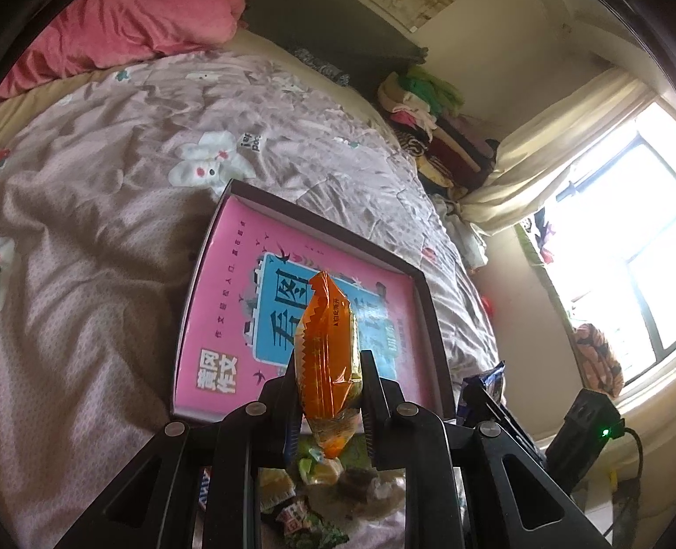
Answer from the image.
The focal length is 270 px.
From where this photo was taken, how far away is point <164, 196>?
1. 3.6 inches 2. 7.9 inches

2. 7.9 inches

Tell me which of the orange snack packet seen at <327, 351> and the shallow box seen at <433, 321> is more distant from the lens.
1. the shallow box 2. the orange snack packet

1. the shallow box

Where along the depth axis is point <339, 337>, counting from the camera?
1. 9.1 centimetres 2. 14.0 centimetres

1. 9.1 centimetres

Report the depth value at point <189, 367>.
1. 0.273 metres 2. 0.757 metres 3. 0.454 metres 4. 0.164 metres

4. 0.164 metres

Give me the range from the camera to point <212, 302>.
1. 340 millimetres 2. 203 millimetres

2. 203 millimetres

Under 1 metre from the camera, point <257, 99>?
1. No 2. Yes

2. Yes

